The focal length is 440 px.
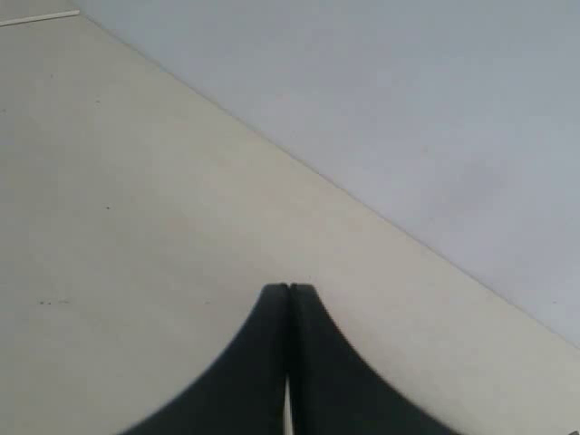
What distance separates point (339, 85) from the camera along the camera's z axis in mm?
603

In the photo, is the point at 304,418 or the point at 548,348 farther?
the point at 548,348

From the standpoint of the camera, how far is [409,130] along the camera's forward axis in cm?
61.2

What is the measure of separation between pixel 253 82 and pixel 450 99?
267mm

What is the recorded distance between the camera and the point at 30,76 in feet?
1.524

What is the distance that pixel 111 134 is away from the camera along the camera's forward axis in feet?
1.531

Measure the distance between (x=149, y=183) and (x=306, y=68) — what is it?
0.913 feet

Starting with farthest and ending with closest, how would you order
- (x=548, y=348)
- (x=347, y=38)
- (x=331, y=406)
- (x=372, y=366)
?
(x=548, y=348)
(x=347, y=38)
(x=372, y=366)
(x=331, y=406)

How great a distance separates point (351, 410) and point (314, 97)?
1.907 feet

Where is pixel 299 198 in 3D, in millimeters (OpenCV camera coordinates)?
(15, 1, 590)

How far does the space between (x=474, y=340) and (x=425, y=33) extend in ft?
1.264

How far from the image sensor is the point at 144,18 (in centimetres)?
62.2

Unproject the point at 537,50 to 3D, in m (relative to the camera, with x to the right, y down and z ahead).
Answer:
(0.290, -0.171, 0.524)

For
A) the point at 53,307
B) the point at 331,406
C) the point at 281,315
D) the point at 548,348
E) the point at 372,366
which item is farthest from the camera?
the point at 548,348

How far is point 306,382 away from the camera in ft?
0.241

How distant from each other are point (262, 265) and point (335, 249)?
13.3 cm

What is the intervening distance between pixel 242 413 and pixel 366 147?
0.599m

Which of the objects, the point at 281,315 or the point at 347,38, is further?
the point at 347,38

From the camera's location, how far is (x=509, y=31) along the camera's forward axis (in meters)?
0.521

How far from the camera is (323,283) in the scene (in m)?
0.477

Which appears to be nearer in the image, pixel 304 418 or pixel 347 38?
pixel 304 418

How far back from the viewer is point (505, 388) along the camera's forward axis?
1.714 ft

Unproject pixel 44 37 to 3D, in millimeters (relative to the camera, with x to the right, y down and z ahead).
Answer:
(-290, -190, 536)
